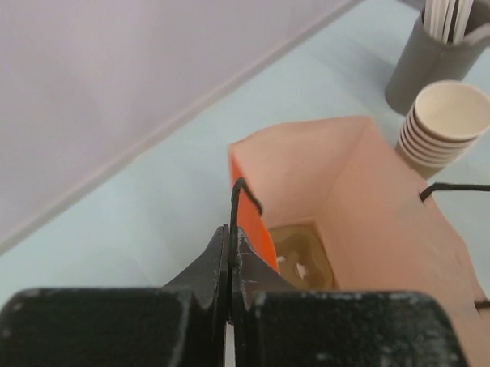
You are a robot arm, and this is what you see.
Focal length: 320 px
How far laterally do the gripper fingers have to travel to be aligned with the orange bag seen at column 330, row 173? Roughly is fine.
right 9 cm
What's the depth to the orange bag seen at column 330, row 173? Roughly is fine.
30 cm
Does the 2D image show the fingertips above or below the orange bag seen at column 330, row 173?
below
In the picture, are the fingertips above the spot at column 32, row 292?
yes
